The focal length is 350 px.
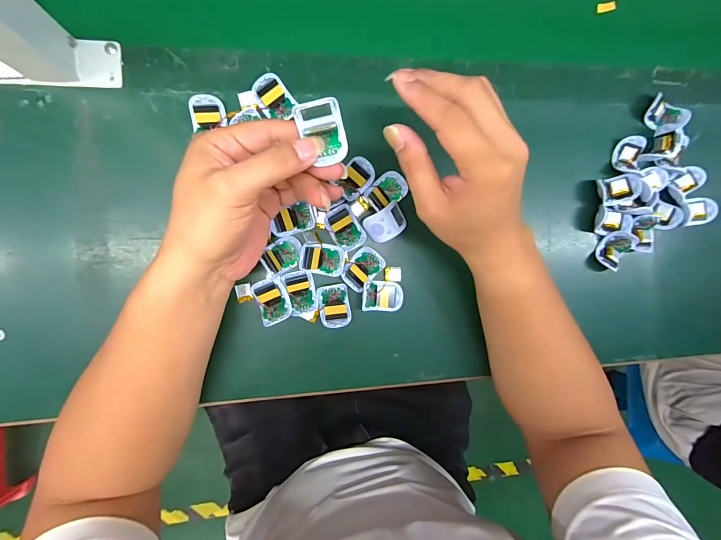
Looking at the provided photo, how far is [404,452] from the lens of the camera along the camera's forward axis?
1.470 ft

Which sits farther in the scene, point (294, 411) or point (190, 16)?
point (294, 411)

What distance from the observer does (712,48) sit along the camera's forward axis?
57.1 centimetres

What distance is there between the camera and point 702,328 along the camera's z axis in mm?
444

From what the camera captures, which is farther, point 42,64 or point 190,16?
point 190,16

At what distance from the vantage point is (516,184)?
248mm

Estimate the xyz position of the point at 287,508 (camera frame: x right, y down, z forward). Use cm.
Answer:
(-7.9, 26.0, 38.5)

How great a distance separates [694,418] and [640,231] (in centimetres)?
46.8

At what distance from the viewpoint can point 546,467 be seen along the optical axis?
34.7cm

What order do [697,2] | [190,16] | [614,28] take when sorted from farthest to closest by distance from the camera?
[614,28]
[697,2]
[190,16]

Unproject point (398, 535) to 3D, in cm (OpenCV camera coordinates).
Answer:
(3.1, 21.7, 28.9)

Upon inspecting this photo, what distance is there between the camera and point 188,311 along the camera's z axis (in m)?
0.249

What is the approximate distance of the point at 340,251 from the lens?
345 millimetres

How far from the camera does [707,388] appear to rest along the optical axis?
0.608m

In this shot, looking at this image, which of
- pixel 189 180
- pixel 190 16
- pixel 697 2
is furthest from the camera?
pixel 697 2

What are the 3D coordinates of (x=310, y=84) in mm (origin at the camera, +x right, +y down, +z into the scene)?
(-48, -178, 338)

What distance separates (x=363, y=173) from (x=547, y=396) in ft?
0.905

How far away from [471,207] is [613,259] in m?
0.254

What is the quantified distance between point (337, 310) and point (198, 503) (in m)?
1.110

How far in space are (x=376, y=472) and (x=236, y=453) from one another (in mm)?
217

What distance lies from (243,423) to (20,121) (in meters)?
0.398

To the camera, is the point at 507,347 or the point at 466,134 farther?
the point at 507,347

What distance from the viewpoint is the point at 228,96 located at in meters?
0.328
